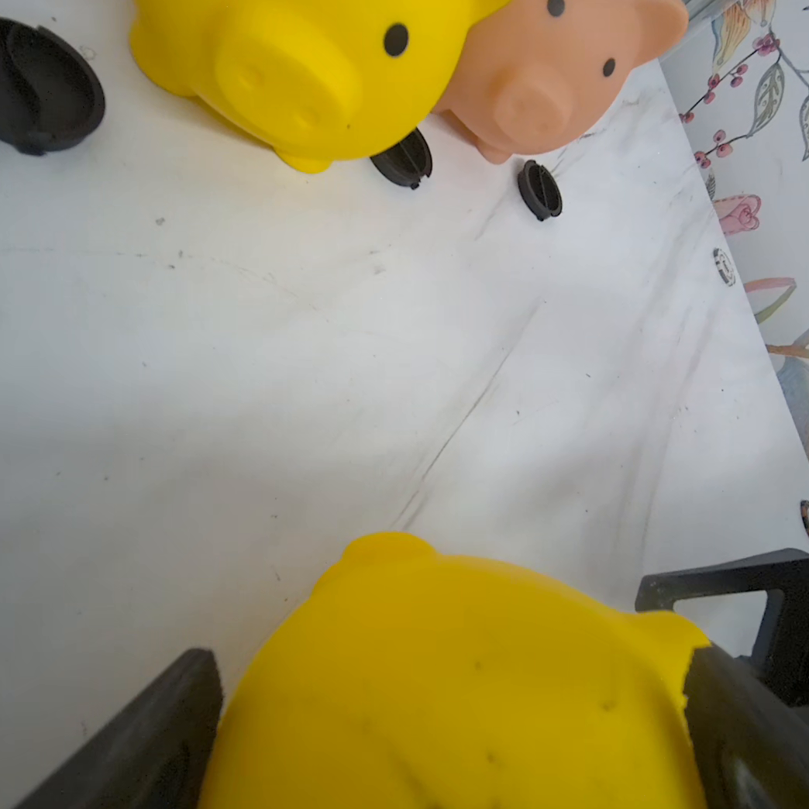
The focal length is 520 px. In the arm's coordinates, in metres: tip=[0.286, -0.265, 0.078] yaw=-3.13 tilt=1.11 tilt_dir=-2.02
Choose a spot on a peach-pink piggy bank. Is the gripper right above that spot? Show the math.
Peach-pink piggy bank: at (546, 63)
Where the gripper would land: (455, 681)
Error right in the image ≈ 0.050 m
Error up in the image ≈ 0.212 m
Image right, in the arm's axes = (cos(yaw), sin(yaw)) = (cos(-3.13), sin(-3.13)) = (-1.000, -0.012)
Image up, in the arm's axes = (-sin(yaw), cos(yaw)) = (0.012, -1.000)
Move = error right × image right + error up × image up = 0.050 × (-1.000, -0.012) + 0.212 × (0.012, -1.000) = (-0.047, -0.213) m
New position = tip + move = (0.286, -0.265) + (-0.047, -0.213) = (0.239, -0.478) m
Length of the move = √((-0.047)² + (-0.213)²) = 0.218 m
Lined up (within 0.02 m)? 0.218 ≥ 0.02, so no
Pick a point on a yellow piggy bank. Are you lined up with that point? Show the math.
Yellow piggy bank: at (308, 32)
Where the gripper would land: (455, 681)
Error right in the image ≈ -0.045 m
Error up in the image ≈ 0.133 m
Image right, in the arm's axes = (cos(yaw), sin(yaw)) = (cos(-3.13), sin(-3.13)) = (-1.000, -0.012)
Image up, in the arm's axes = (-sin(yaw), cos(yaw)) = (0.012, -1.000)
Move = error right × image right + error up × image up = -0.045 × (-1.000, -0.012) + 0.133 × (0.012, -1.000) = (0.047, -0.132) m
New position = tip + move = (0.286, -0.265) + (0.047, -0.132) = (0.333, -0.397) m
Length of the move = √(0.047² + (-0.132)²) = 0.140 m
Lined up (within 0.02 m)? 0.140 ≥ 0.02, so no
